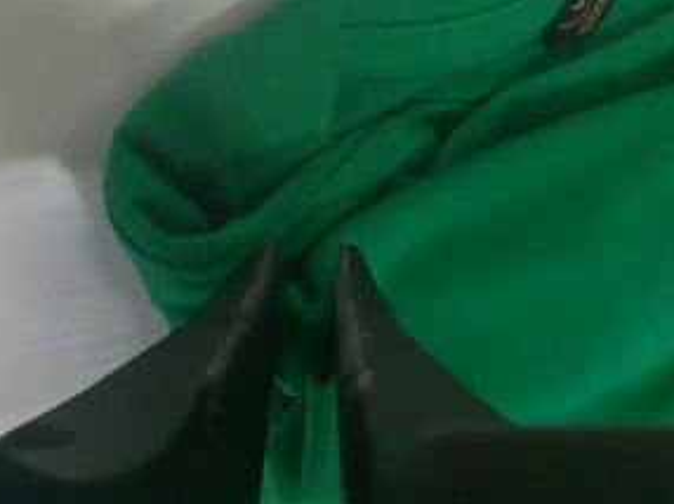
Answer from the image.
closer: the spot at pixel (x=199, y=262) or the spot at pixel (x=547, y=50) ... spot at pixel (x=199, y=262)
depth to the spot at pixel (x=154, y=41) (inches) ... 6.0
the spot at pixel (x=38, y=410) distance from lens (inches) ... 7.1
